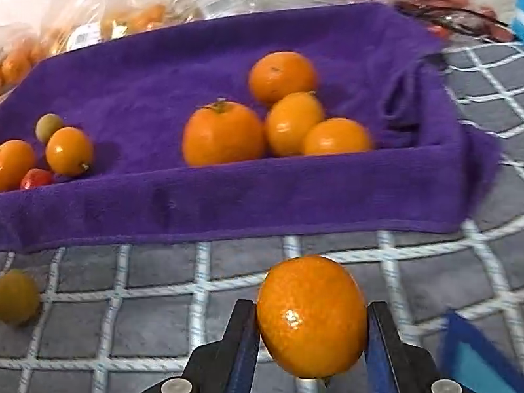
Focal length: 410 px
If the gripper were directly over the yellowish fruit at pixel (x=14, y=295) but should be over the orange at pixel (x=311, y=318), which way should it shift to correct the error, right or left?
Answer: right
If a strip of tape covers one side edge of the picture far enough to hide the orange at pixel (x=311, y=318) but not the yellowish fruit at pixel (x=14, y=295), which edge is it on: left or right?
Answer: right
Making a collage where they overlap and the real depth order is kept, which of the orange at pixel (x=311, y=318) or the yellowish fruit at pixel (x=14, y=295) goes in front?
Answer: the orange
